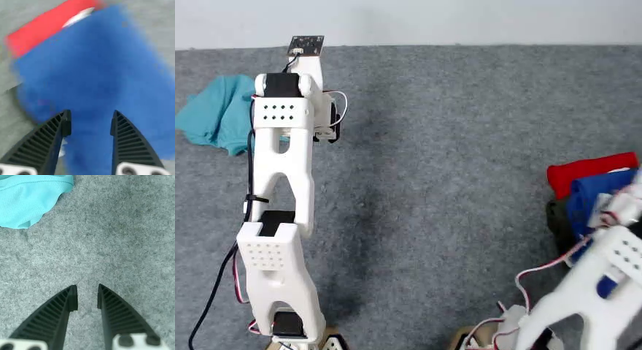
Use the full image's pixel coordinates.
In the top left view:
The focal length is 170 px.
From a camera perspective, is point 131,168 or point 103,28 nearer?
point 131,168

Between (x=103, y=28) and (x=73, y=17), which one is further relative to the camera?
(x=73, y=17)

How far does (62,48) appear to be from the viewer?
0.533ft

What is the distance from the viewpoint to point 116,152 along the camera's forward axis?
0.292 feet

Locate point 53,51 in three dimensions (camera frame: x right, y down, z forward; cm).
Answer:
(-3.2, -3.4, 16.0)

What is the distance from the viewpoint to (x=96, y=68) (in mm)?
180

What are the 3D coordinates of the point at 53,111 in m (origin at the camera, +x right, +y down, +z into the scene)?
(-0.034, 0.024, 0.166)

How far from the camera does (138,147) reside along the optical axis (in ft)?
0.300

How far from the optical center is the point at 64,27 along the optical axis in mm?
224

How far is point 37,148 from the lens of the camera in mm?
89

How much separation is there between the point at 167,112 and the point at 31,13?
0.221 meters

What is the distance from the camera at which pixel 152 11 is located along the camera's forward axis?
27.5cm

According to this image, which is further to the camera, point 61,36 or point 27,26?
point 27,26

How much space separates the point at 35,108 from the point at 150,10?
0.238 metres

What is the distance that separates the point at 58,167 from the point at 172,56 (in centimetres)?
23.7

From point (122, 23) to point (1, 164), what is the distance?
161 mm

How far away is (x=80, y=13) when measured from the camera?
221mm
